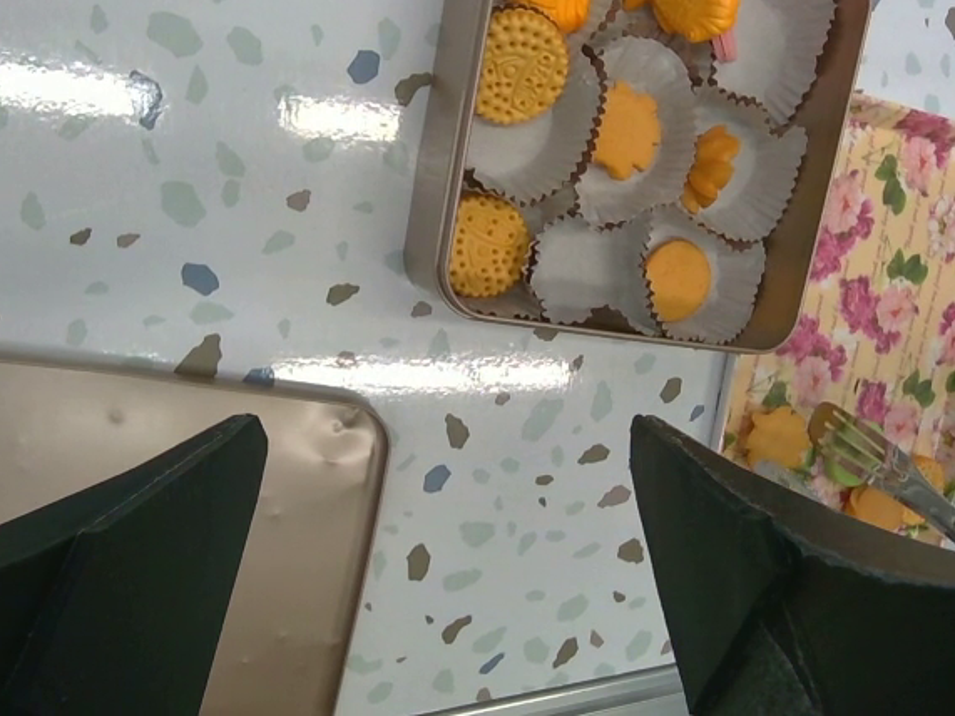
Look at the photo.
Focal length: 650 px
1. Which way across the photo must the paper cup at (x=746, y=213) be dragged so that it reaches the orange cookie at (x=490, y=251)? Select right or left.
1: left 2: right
1: left
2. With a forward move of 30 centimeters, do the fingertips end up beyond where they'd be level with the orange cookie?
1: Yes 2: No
1: Yes
